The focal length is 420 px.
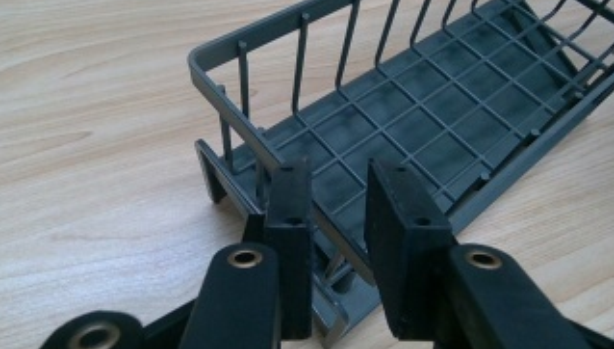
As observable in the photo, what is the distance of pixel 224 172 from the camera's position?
7.15 inches

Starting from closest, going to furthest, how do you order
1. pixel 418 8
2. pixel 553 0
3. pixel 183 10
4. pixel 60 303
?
pixel 60 303 < pixel 183 10 < pixel 418 8 < pixel 553 0

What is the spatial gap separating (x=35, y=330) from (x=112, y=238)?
0.05m

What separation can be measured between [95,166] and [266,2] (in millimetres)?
168

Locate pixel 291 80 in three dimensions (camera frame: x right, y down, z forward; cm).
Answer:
(-1.0, -6.0, 26.7)

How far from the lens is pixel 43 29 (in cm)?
26.6

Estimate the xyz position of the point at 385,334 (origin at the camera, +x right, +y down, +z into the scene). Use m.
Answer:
(0.037, 0.075, 0.198)

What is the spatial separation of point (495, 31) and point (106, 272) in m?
0.28

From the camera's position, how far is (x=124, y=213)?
21.0 cm

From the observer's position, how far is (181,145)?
234mm

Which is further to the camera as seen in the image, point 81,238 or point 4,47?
point 4,47

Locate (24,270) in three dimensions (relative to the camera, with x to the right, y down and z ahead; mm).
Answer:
(-131, 45, 190)

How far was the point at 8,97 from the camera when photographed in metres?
0.24

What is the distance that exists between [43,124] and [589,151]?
32.7 centimetres

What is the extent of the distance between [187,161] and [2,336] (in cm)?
11.4

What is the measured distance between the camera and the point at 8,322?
0.18 m

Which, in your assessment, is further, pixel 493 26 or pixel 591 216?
pixel 493 26

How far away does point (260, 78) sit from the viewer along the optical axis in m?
0.26

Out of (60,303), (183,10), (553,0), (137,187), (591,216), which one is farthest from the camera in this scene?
(553,0)

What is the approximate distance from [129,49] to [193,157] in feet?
0.31

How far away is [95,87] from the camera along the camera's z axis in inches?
9.72

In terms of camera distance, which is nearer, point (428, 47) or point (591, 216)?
point (591, 216)

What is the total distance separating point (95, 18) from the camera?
276mm
